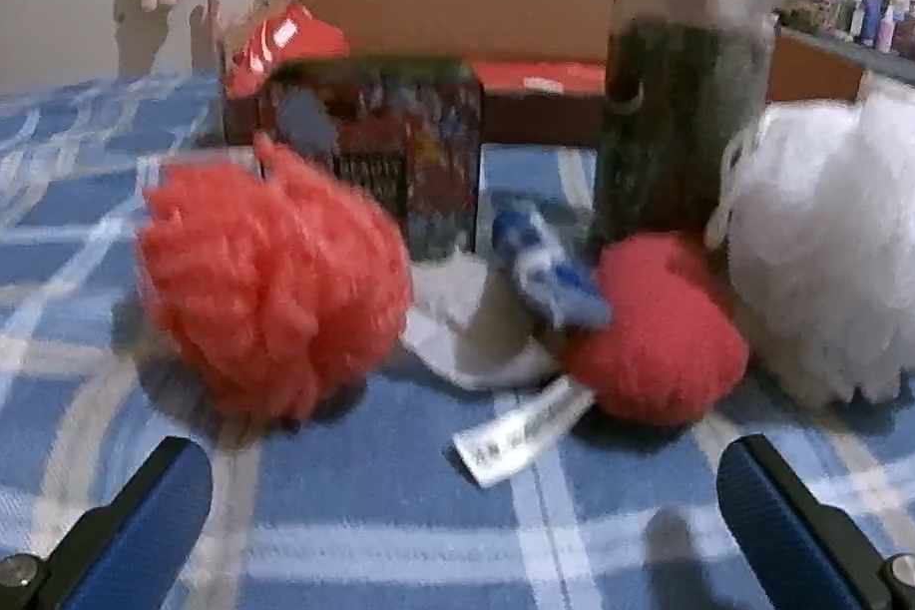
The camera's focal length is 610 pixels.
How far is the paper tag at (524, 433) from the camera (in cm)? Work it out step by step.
Real size ≈ 3.5 cm
Endpoints: (462, 467), (594, 396)
Apparent size = √((594 - 462)² + (467 - 396)²) = 150 px
Distance from the camera = focal length × real size / apparent size = 610 × 3.5 / 150 = 14.2 cm
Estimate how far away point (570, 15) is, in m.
0.511
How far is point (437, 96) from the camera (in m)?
0.176
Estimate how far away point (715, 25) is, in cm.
16.7
